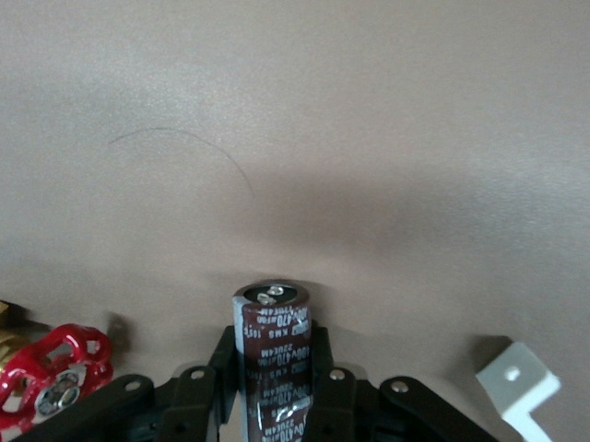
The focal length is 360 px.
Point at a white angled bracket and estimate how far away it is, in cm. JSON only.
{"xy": [518, 381], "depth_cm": 14.0}
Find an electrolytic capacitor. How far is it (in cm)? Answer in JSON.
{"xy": [274, 354], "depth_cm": 12.9}
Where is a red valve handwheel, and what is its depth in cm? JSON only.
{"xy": [51, 373], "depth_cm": 12.9}
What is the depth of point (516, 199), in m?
0.15
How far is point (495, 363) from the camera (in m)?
0.15
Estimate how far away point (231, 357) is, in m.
0.14
